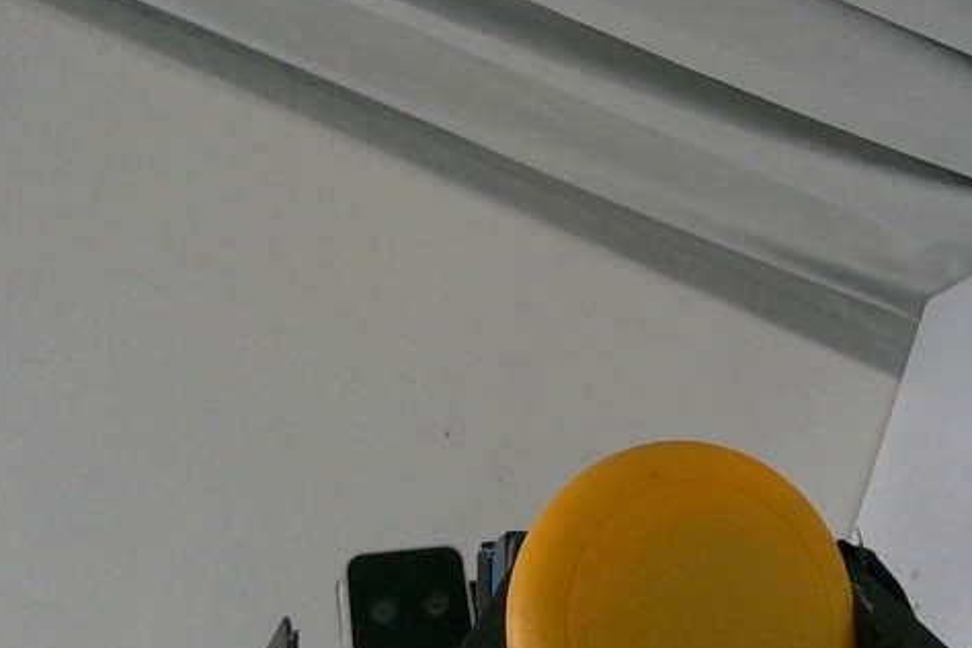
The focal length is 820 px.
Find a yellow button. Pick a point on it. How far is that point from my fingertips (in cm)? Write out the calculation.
Where the fingertips would meet: at (645, 576), depth ~ 10.0 cm
Yellow button: at (683, 608), depth ~ 8.2 cm
Ahead = object depth - fingertip depth = 8.2 - 10.0 = -1.8 cm
Right of the fingertips ~ 0.2 cm
Down from the fingertips ~ -0.1 cm
Distance = sqrt(ahead**2 + right**2 + down**2) = sqrt((-1.8)**2 + 0.2**2 + (-0.1)**2) = 1.8 cm
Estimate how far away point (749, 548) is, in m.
0.084
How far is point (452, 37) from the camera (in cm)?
64.5
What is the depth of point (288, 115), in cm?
83.8
